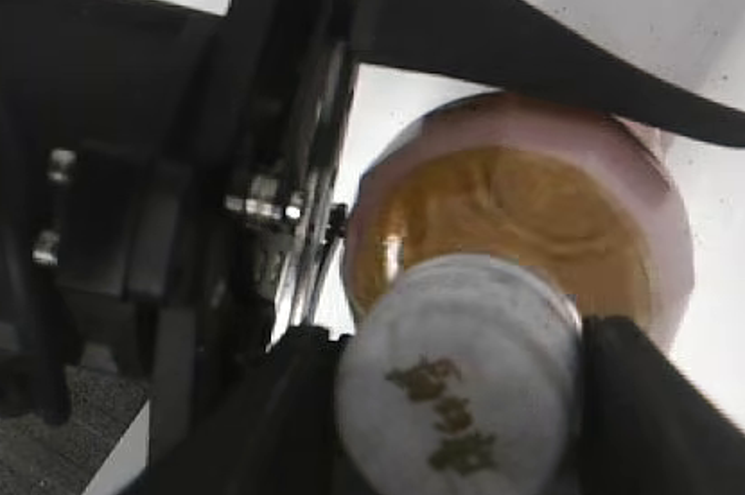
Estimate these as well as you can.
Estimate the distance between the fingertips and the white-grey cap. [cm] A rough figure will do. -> 2 cm
